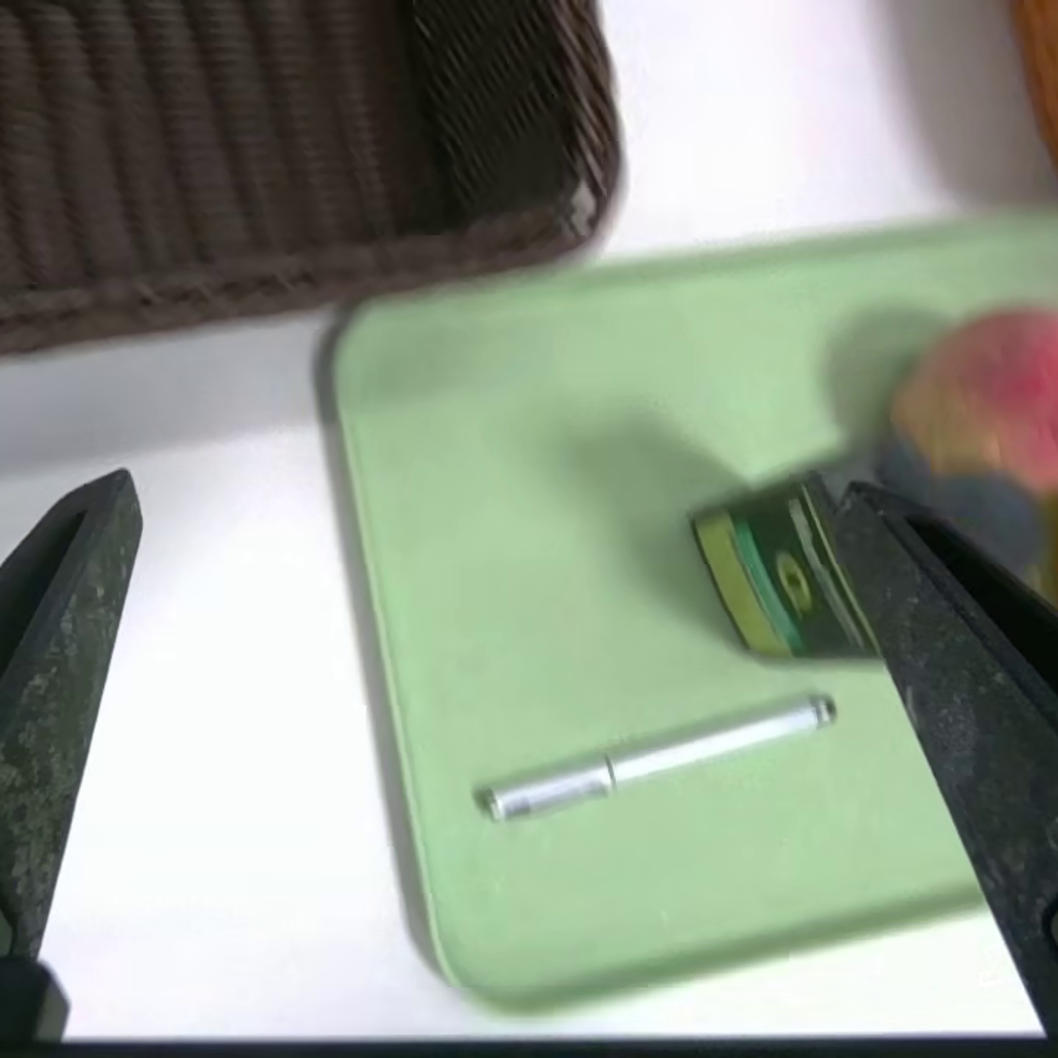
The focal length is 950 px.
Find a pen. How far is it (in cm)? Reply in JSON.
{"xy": [585, 781], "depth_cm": 35.2}
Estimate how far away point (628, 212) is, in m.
0.389
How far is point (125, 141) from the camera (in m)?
0.363
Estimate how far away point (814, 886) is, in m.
0.354
